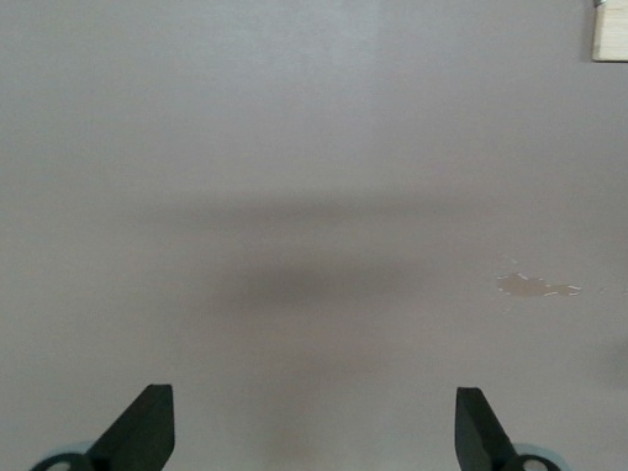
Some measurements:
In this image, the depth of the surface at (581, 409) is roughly 0.652 metres.
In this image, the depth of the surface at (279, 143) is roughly 0.555 metres.
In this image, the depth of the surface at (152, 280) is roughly 0.604 metres.
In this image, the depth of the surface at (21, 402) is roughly 0.654 metres.
